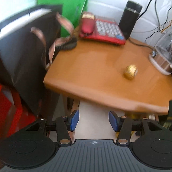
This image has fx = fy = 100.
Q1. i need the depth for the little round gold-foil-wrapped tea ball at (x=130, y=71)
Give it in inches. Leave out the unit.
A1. 9.2

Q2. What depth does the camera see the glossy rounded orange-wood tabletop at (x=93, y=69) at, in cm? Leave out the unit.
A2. 25.5

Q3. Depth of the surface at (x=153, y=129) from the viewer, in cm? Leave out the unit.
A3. 6.5

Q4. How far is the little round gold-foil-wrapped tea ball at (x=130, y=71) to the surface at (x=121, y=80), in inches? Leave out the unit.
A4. 1.4

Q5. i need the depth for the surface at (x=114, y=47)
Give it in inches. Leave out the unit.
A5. 13.5

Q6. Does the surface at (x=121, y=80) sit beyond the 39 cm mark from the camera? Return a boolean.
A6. false

